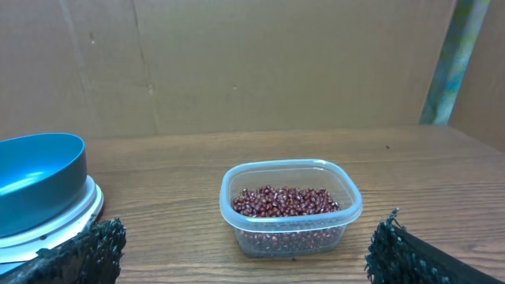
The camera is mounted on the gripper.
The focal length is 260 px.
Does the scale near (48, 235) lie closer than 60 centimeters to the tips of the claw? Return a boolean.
True
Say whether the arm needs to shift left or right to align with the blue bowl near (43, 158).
Left
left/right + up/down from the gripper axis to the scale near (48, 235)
Left by 24.4 centimeters, then down by 15.9 centimeters
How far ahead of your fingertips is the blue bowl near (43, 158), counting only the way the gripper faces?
26.4 centimeters
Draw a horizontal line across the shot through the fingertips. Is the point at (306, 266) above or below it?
Below
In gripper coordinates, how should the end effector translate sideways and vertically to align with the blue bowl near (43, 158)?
Left by 31.6 centimeters, then down by 11.2 centimeters
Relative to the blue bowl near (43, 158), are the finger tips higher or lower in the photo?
Lower
